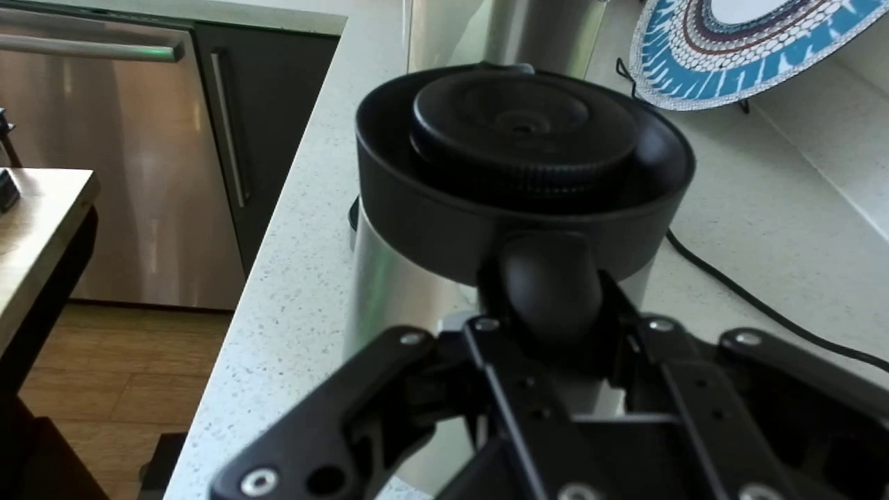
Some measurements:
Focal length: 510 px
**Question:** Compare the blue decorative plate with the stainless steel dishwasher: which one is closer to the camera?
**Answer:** the blue decorative plate

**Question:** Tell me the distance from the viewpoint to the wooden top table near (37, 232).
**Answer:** 56.8 centimeters

